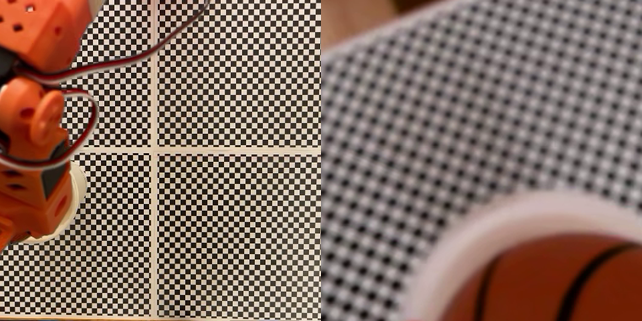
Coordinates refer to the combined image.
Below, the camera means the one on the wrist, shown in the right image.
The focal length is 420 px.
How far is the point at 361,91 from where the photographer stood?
236mm

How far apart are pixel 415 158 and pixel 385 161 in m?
0.016

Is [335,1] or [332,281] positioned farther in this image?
[335,1]

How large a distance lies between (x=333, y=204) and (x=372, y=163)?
0.030m

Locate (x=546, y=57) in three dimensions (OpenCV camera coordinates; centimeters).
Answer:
(3.6, -5.7, 23.3)

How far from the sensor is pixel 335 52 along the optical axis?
0.239 m

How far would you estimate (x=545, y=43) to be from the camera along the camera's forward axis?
0.234 m

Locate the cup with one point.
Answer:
(503, 225)

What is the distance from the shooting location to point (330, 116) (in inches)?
9.25

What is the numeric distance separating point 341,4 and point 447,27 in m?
0.612

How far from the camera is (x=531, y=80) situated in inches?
9.12

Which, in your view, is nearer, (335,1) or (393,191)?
(393,191)

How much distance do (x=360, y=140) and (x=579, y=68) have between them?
0.128 m

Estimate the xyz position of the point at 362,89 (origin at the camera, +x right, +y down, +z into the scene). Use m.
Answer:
(-0.067, -0.040, 0.237)

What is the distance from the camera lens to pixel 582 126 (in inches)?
8.89

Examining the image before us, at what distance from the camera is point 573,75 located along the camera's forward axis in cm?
23.1

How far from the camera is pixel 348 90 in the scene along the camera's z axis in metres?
0.237
